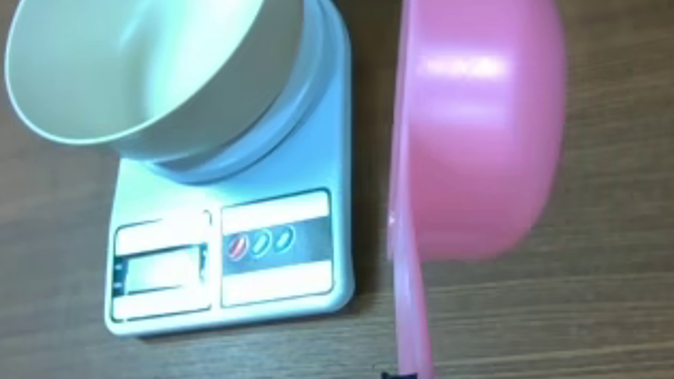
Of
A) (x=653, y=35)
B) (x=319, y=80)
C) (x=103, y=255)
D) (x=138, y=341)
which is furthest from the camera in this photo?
(x=103, y=255)

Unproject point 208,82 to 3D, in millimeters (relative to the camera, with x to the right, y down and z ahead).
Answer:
(-56, -48, 318)

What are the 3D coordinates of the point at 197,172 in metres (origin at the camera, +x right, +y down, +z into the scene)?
(-0.074, -0.010, 0.389)

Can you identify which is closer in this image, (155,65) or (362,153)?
(362,153)

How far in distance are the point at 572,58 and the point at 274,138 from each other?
163 millimetres

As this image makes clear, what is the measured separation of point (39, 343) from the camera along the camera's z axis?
0.45 meters

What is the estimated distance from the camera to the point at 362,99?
1.319ft

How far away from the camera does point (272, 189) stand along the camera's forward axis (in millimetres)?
380

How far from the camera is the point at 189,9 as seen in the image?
43.0 centimetres

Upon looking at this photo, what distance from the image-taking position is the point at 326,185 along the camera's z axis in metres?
0.36

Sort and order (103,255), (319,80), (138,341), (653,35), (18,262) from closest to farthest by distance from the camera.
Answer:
(653,35)
(319,80)
(138,341)
(103,255)
(18,262)

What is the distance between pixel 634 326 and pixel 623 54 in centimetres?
13.8

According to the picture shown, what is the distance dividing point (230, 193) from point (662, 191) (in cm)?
22.5

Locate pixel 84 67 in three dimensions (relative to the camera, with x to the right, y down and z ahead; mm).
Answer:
(-142, -70, 414)

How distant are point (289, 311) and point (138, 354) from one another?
0.356 feet

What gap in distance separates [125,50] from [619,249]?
0.31m

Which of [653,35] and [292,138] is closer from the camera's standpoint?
[653,35]

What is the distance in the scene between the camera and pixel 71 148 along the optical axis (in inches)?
19.73

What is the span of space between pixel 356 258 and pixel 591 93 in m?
0.15

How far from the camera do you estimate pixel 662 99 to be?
1.051 feet

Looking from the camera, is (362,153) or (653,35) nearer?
(653,35)

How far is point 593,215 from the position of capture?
1.041 feet

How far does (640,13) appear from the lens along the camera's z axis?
0.34 meters
